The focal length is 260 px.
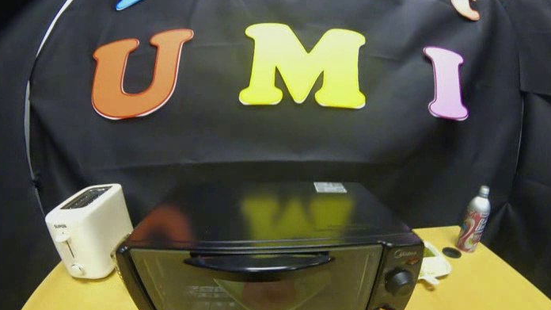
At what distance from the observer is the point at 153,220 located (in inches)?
10.41

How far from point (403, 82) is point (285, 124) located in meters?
0.374

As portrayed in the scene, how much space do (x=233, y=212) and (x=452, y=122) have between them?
744 millimetres

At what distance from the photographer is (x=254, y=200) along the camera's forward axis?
32.3cm

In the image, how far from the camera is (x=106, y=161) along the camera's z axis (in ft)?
1.911

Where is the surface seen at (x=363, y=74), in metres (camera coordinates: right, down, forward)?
(0.227, -0.265, 0.641)

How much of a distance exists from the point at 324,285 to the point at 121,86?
70.6 cm

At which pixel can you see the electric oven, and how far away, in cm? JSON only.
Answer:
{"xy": [267, 258], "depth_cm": 19.6}

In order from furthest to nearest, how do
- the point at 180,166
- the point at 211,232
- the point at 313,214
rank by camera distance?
the point at 180,166
the point at 313,214
the point at 211,232

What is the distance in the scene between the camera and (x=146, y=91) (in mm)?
591

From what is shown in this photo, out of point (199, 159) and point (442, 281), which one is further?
point (199, 159)

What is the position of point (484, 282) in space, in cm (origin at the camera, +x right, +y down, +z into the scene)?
(39.9, 25.3, 30.0)

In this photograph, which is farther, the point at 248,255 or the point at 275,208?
the point at 275,208

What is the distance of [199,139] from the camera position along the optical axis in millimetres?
611

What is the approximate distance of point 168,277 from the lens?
0.204 meters

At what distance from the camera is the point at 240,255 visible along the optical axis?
7.80 inches

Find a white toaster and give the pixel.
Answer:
(88, 229)

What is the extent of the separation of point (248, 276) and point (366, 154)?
546 mm

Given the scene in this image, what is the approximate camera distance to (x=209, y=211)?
289 millimetres
